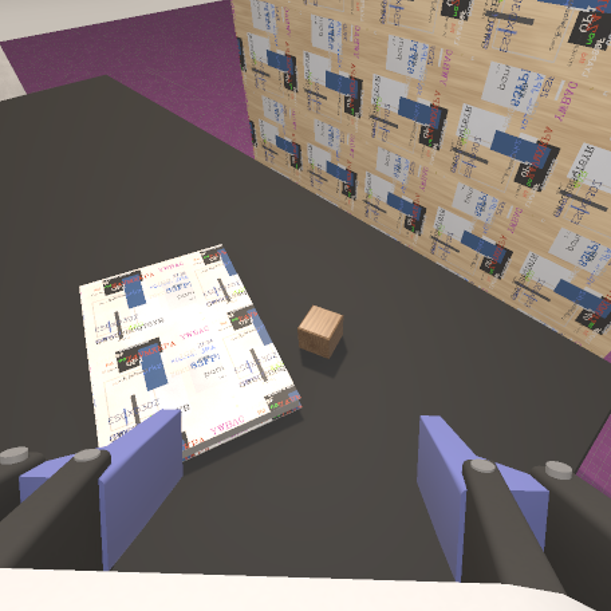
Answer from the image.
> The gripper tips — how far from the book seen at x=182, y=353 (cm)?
24.6 cm
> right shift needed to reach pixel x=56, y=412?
no
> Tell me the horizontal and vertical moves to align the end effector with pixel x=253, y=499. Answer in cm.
4.7 cm left / 10.7 cm down
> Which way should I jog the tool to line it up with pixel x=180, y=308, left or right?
left
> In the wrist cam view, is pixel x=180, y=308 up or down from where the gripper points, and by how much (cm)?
1.5 cm up
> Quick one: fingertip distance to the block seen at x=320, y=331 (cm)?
21.6 cm
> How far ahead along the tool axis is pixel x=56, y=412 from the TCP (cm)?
18.9 cm
